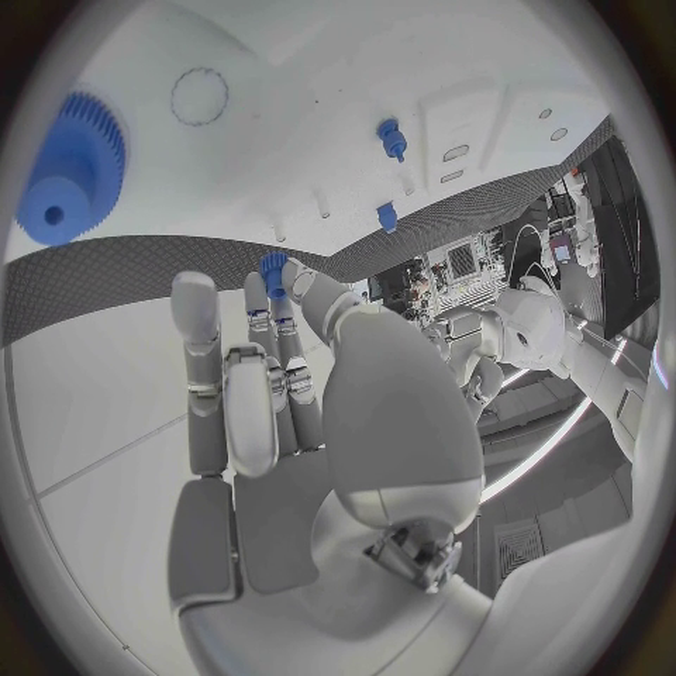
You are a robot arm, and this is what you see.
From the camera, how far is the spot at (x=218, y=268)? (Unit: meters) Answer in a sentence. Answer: The camera sees the spot at (x=218, y=268) at a depth of 0.210 m.
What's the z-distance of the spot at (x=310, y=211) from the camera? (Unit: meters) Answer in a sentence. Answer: Measured from the camera, the spot at (x=310, y=211) is 0.168 m away.
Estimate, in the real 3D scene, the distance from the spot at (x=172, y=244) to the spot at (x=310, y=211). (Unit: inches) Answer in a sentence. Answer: Between the spot at (x=172, y=244) and the spot at (x=310, y=211), the distance is 5.1 in.
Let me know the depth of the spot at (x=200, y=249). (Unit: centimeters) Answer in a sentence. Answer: The spot at (x=200, y=249) has a depth from the camera of 15.4 cm.
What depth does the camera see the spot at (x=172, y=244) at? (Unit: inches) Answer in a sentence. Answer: The spot at (x=172, y=244) lies at roughly 4.8 in from the camera.
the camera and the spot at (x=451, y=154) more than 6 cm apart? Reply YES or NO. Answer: YES
